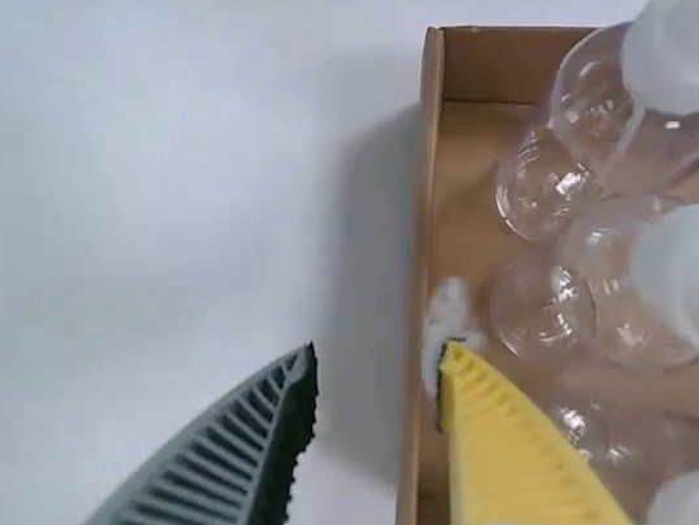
[request] pixel (519, 485) further from lens than pixel (350, 31)
Answer yes or no.
[reply] no
[request] Estimate depth: pixel (212, 330).
[reply] 217 mm
[request] Less than 400 mm between the lens and pixel (29, 298)? Answer yes or no.
[reply] yes
[request] How far does pixel (168, 63) lie from the point of view of this shot?
[reply] 233 mm
[request] Looking at this photo, what's the depth of pixel (261, 225)?
[reply] 221 mm
[request] Find the distance between pixel (602, 406) and the camera.
[reply] 203 mm
[request] What's the 3D distance pixel (212, 330) to pixel (350, 31)?
[reply] 128 mm
